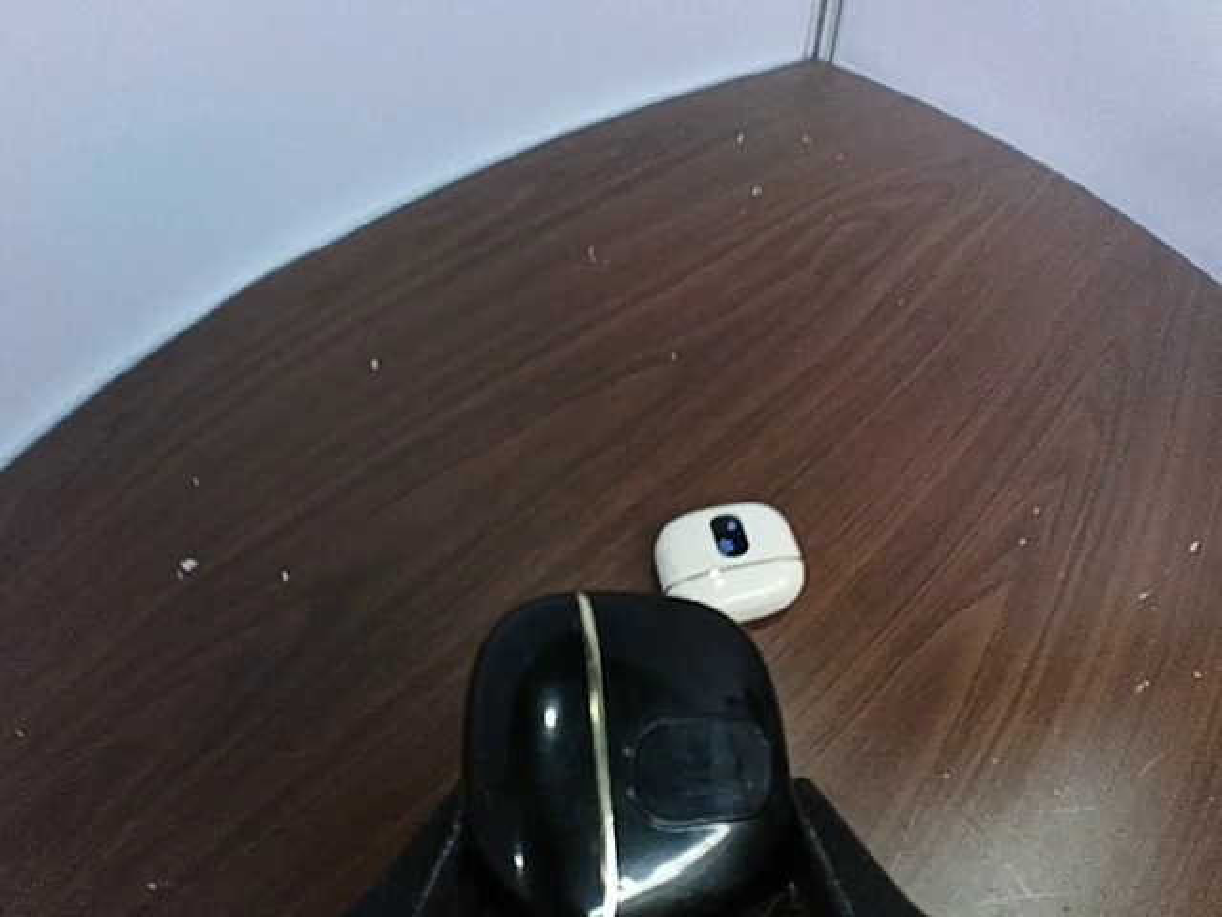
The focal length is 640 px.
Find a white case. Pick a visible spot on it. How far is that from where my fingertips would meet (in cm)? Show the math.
Where the fingertips would meet: at (634, 811), depth ≈ 9.3 cm
White case: at (757, 583), depth ≈ 22.4 cm
Ahead = object depth - fingertip depth = 22.4 - 9.3 = 13.1 cm
Right of the fingertips ≈ 4.5 cm
Down from the fingertips ≈ -1.5 cm
Distance = sqrt(ahead^2 + right^2 + down^2) = sqrt(13.1^2 + 4.5^2 + (-1.5)^2) = 13.9 cm
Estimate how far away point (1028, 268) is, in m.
0.383
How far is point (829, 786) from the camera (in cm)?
20.2
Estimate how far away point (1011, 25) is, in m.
0.464
